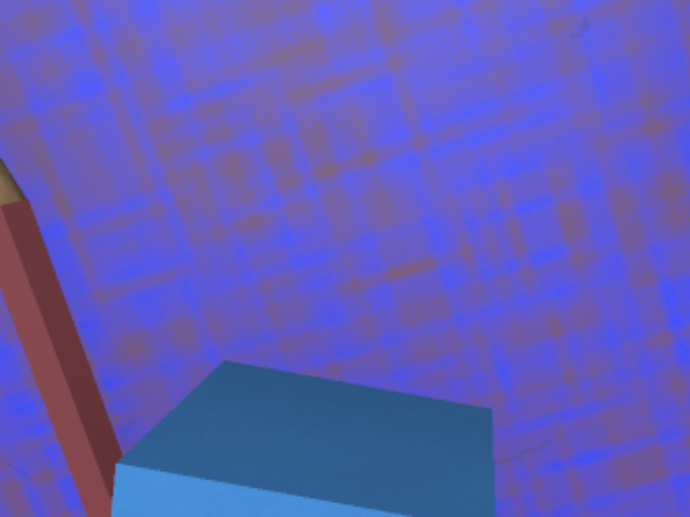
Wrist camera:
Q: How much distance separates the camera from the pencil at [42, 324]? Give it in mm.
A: 167
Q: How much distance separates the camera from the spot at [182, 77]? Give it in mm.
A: 167
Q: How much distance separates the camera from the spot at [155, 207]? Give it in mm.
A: 172
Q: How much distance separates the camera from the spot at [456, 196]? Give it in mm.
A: 163
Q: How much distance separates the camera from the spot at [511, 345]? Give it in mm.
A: 165
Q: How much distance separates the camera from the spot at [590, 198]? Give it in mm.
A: 159
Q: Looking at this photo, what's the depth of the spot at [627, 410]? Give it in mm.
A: 164
